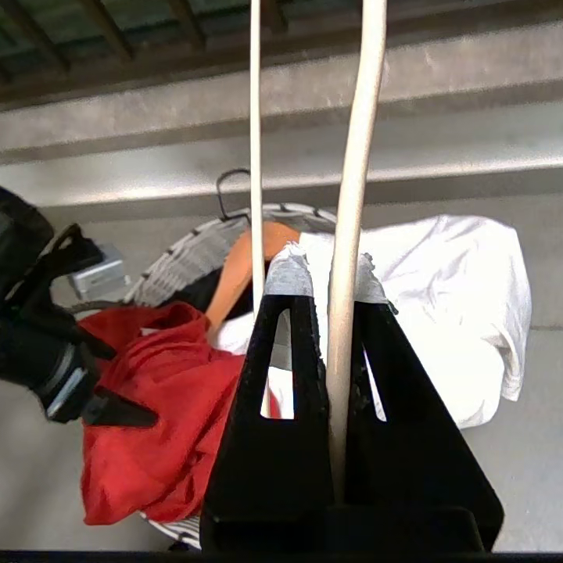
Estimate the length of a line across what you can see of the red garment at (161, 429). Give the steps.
Actual size ≈ 20.6 cm
Edges: (161, 309), (161, 521)
Size in the image = 521 - 309 = 212 px
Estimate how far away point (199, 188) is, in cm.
102.4
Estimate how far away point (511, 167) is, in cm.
83.6
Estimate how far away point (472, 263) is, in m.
0.37
